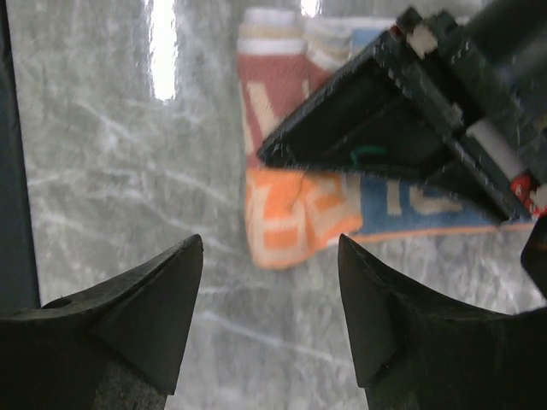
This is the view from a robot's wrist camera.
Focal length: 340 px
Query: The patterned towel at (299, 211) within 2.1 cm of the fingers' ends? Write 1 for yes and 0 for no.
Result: 0
